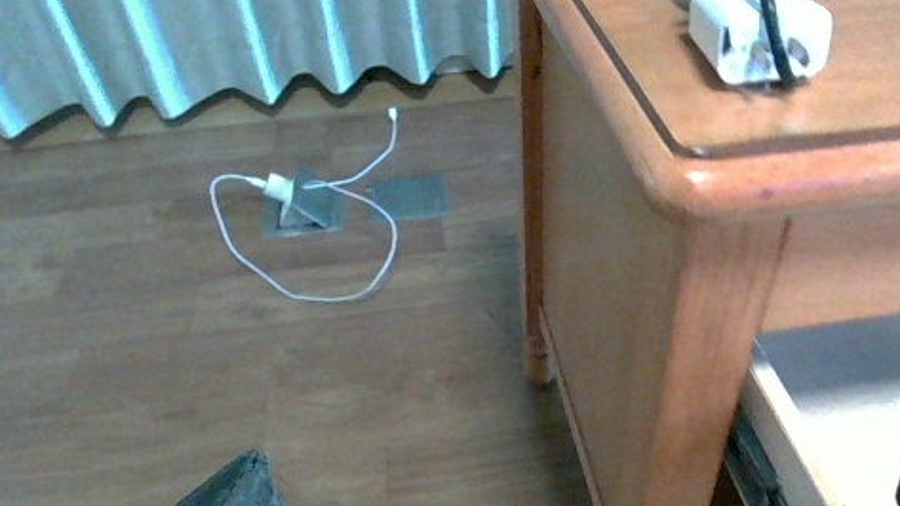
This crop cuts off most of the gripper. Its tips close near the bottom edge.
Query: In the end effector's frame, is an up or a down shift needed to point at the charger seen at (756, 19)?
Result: Move up.
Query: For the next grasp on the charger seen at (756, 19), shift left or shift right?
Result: Right, no doubt.
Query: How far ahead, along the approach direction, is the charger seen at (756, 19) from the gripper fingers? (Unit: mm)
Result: Estimated 198 mm.
